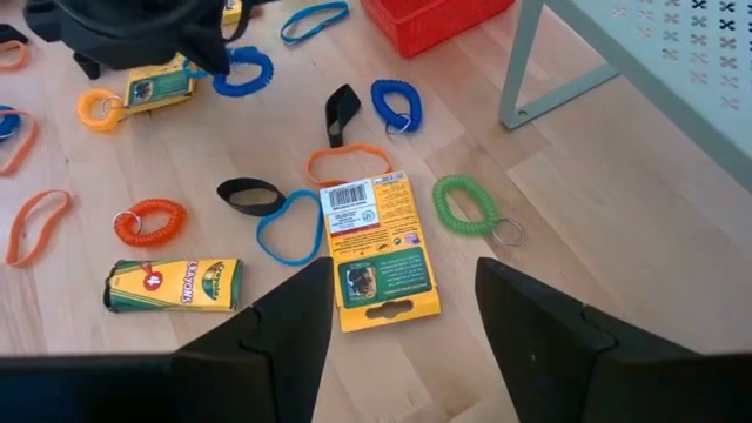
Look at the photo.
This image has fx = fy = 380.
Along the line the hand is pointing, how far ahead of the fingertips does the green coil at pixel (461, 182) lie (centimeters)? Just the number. 19.4
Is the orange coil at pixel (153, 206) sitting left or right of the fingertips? left
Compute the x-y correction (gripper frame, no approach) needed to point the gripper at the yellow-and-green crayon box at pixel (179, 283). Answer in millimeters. left by 156 / down by 94
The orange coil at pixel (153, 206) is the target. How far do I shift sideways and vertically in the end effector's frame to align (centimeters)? left by 20.1 / down by 5.6
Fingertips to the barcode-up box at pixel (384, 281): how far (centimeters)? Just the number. 16.3
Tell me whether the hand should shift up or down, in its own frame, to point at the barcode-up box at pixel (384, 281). down
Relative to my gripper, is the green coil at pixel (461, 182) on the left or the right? right
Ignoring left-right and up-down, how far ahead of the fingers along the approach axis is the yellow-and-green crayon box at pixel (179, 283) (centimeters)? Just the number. 14.8
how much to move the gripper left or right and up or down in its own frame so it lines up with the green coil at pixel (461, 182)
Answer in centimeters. right by 5.7 / down by 3.0
